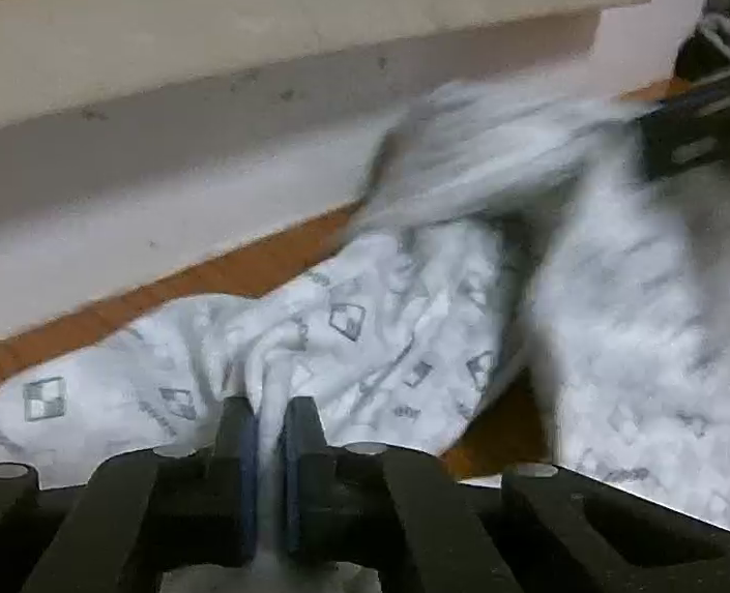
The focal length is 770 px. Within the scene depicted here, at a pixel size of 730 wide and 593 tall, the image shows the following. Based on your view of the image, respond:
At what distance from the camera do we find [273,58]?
0.181 m

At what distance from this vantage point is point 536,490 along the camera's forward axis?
0.307ft

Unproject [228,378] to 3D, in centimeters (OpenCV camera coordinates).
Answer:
(-2.9, 1.8, 16.5)

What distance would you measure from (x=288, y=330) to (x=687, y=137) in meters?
0.128

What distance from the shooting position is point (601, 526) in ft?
0.297

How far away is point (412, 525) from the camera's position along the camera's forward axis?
84 millimetres

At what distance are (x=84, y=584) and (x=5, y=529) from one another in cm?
1.8

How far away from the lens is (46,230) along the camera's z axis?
20.1 cm

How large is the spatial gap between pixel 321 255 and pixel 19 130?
0.124m

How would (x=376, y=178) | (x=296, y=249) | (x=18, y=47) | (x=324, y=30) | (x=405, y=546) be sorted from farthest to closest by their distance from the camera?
(x=376, y=178), (x=296, y=249), (x=324, y=30), (x=18, y=47), (x=405, y=546)

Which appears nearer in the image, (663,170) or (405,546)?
(405,546)

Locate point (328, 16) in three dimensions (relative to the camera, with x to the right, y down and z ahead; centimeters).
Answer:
(-0.8, -7.2, 19.0)

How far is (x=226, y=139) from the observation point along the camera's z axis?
0.242 m

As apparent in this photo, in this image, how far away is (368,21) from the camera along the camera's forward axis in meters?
0.204

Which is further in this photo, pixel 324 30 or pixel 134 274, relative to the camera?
pixel 134 274

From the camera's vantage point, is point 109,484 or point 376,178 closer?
point 109,484

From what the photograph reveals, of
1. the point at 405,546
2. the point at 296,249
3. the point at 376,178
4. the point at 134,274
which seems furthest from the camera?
the point at 376,178

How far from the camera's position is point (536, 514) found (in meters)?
0.087

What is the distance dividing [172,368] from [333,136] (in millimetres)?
146

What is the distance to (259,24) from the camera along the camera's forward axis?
0.172 meters

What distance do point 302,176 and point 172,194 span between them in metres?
0.062

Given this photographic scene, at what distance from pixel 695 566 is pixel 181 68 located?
13.9 cm

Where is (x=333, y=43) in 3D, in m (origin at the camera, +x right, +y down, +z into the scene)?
(-0.007, -0.067, 0.198)
